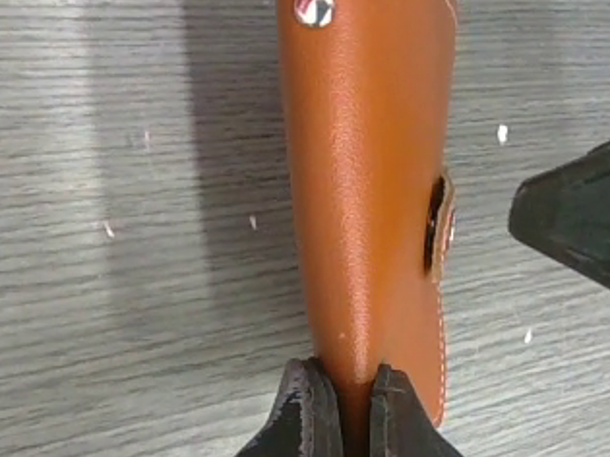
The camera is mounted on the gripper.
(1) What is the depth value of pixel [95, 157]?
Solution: The depth is 7.0 inches.
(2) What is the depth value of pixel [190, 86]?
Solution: The depth is 7.3 inches.
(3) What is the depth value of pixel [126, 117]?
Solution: The depth is 7.1 inches.
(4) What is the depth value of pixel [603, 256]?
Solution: The depth is 5.9 inches.
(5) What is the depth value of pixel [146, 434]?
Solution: The depth is 7.2 inches.
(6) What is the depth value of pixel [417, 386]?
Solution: The depth is 6.4 inches.
